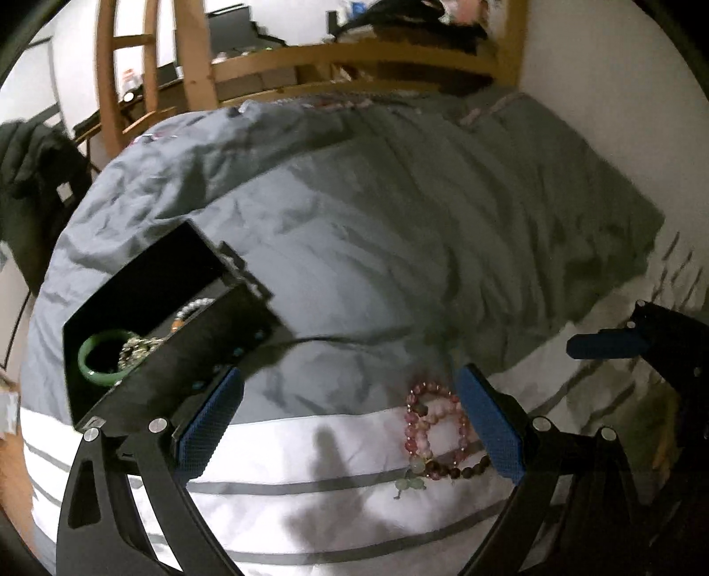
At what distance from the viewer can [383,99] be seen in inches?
20.39

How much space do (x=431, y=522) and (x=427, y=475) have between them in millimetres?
34

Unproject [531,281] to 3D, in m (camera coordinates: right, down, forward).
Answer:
(0.178, -0.013, 0.229)

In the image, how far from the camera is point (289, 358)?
196mm

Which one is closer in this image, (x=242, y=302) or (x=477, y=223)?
(x=242, y=302)

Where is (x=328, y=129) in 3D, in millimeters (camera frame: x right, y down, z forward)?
(-37, -255, 367)

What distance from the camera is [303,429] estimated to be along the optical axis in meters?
0.16

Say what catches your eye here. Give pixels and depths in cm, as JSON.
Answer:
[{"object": "rumpled grey duvet", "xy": [399, 212], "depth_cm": 28.7}]

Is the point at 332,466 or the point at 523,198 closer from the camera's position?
the point at 332,466

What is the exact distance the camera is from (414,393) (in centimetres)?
18.7

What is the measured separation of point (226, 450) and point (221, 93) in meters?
0.93

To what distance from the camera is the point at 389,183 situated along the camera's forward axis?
32.0cm

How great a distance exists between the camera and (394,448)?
0.522 feet

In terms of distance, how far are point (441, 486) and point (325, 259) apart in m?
0.21

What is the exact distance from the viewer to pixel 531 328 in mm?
212

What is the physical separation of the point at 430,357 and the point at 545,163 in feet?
1.42

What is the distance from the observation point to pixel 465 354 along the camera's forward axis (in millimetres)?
204

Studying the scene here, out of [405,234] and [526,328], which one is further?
[405,234]
